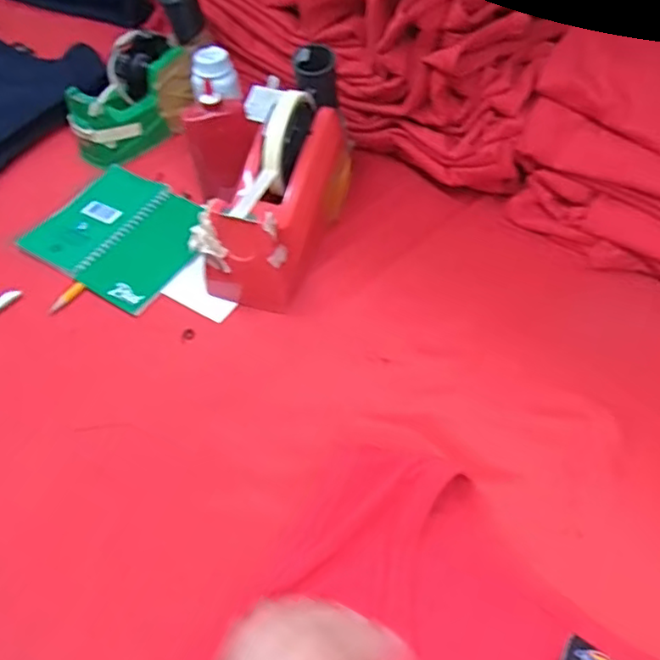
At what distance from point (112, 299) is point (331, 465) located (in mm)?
252

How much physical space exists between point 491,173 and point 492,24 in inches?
4.91

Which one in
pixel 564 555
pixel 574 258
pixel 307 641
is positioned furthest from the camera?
pixel 574 258

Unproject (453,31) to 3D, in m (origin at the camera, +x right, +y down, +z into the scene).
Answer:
(0.105, -0.253, 0.531)

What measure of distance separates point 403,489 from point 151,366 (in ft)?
0.745

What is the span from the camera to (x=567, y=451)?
1.439 feet

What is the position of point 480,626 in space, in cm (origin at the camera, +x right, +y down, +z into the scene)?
(8.9, 17.4, 36.8)

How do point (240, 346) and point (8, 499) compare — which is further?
point (240, 346)

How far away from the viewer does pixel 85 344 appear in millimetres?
521

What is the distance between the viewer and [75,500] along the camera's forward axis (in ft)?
1.420

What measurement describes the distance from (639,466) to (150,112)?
0.583 metres

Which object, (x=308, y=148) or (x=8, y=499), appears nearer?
(x=8, y=499)

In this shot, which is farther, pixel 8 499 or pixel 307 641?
pixel 8 499

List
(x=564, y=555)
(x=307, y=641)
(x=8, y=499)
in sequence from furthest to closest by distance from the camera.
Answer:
(x=8, y=499) → (x=564, y=555) → (x=307, y=641)

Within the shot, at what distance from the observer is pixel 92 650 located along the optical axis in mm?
370

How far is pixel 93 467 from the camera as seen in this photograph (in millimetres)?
450

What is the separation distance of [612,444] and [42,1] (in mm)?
1021

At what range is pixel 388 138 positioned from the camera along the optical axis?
2.053 feet

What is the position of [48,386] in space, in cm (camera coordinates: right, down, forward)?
(-22.1, 4.4, 49.3)

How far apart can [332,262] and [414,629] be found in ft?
1.022

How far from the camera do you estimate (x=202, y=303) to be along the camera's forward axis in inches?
21.13

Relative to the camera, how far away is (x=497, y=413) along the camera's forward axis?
0.462 meters

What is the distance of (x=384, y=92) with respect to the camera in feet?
1.956
